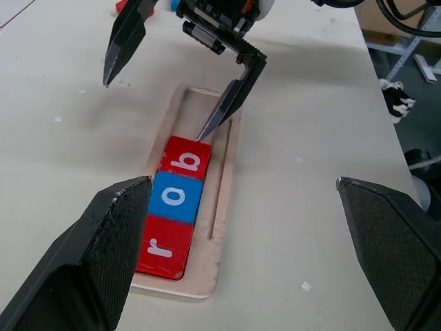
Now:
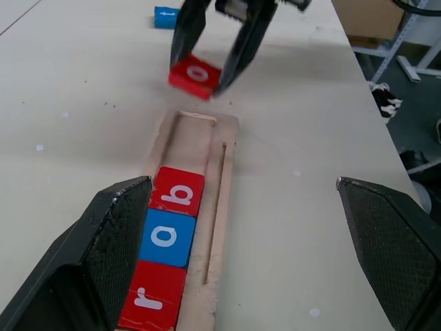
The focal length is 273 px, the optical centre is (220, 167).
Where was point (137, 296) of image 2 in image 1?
[150, 246]
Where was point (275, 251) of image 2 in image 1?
[274, 217]
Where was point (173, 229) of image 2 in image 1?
[182, 190]
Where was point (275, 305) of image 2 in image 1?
[271, 263]
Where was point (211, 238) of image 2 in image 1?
[216, 202]
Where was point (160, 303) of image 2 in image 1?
[170, 252]
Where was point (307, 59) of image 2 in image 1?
[318, 47]
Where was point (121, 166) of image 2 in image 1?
[137, 135]
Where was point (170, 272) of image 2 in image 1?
[178, 226]
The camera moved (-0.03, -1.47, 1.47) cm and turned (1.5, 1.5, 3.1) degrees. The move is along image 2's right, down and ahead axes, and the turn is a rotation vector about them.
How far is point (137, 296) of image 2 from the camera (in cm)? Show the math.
In image 1: (150, 246)
Lens distortion: small
Without the rotation = (150, 246) rotated by (-1.5, -1.5, -3.1) degrees = (146, 258)
Parallax in y = 258 − 296 = -38 px
Pixels from centre = 258 − 167 = 91 px
Depth = (focal length × move down − pixels from centre × move ahead) / parallax = (273 × (-1.47) − 91 × 1.47) / (-38) = (-401.31 − 133.77) / (-38) = -535.08 / (-38) = 14.1 cm
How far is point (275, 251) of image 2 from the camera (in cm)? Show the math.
In image 1: (274, 217)
Lens distortion: small
Without the rotation = (274, 217) rotated by (-1.5, -1.5, -3.1) degrees = (270, 221)
Parallax in y = 221 − 251 = -30 px
Pixels from centre = 221 − 167 = 54 px
Depth = (focal length × move down − pixels from centre × move ahead) / parallax = (273 × (-1.47) − 54 × 1.47) / (-30) = (-401.31 − 79.38) / (-30) = -480.69 / (-30) = 16.0 cm
